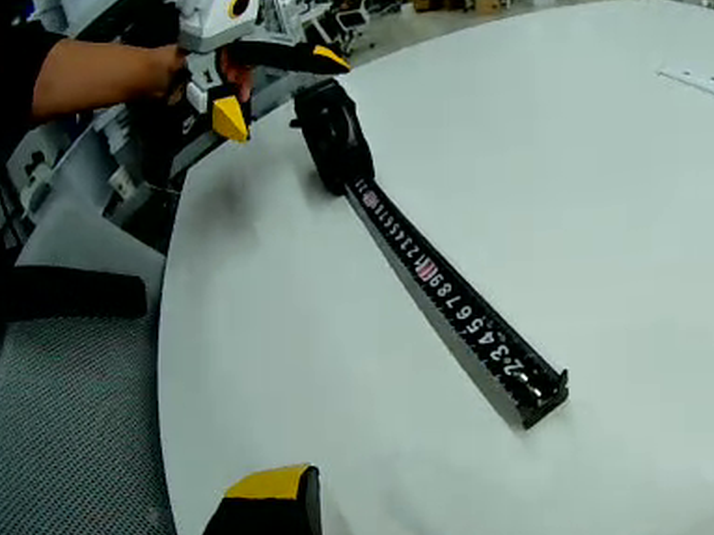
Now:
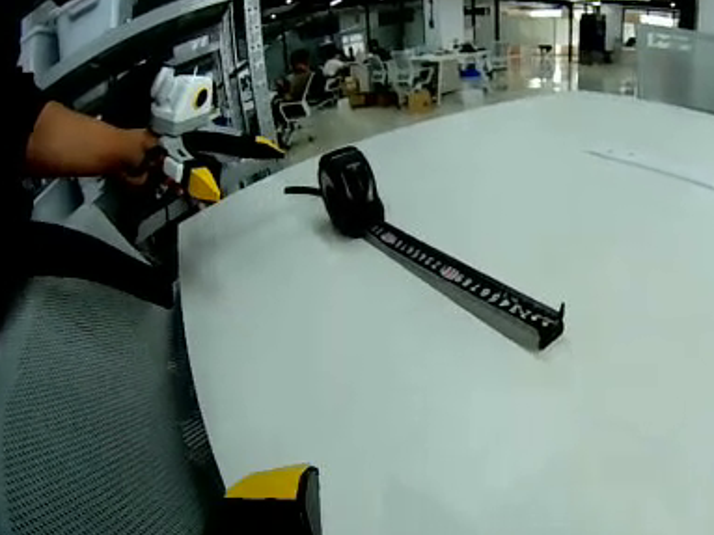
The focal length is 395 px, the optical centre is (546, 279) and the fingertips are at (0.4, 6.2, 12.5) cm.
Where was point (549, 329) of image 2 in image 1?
[540, 402]
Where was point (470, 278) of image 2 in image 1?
[450, 284]
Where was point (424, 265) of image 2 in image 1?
[398, 250]
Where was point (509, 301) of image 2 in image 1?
[494, 336]
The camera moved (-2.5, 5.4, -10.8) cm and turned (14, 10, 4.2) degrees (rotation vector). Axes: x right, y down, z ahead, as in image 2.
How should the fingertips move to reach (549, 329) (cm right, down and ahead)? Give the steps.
Match in image 1: (540, 402)
Lens distortion: small
With the camera's turn undone = (540, 402) rotated by (-14, -10, -4.2) degrees = (479, 526)
Shift in y = 526 − 329 = 197 px
Pixels from centre = 526 − 279 = 247 px
Depth = (focal length × move down − pixels from centre × move ahead) / shift = (395 × 5.4 − 247 × (-10.8)) / 197 = (2133 − (-2667.6)) / 197 = 4800.6 / 197 = 24.4 cm
Right of the camera = (x − centre x) × depth / focal length = (549 − 546) × 24.4 / 395 = 0.2 cm
Down from the camera = (y − centre y) × depth / focal length = (329 − 279) × 24.4 / 395 = 3.1 cm
From the fingertips = (right, down, depth) − fingertips = (0.2, 3.1, 24.4) − (0.4, 6.2, 12.5) = (-0.2, -3.1, 11.9) cm
Would closing now pinch that exact spot? no
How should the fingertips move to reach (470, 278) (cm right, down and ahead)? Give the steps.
Match in image 1: (450, 284)
Lens distortion: small
With the camera's turn undone = (450, 284) rotated by (-14, -10, -4.2) degrees = (372, 397)
Shift in y = 397 − 278 = 119 px
Pixels from centre = 397 − 279 = 118 px
Depth = (focal length × move down − pixels from centre × move ahead) / shift = (395 × 5.4 − 118 × (-10.8)) / 119 = (2133 − (-1274.4)) / 119 = 3407.4 / 119 = 28.6 cm
Right of the camera = (x − centre x) × depth / focal length = (470 − 546) × 28.6 / 395 = -5.5 cm
Down from the camera = (y − centre y) × depth / focal length = (278 − 279) × 28.6 / 395 = -0.1 cm
From the fingertips = (right, down, depth) − fingertips = (-5.5, -0.1, 28.6) − (0.4, 6.2, 12.5) = (-5.9, -6.3, 16.1) cm
Would closing now pinch that exact spot? no
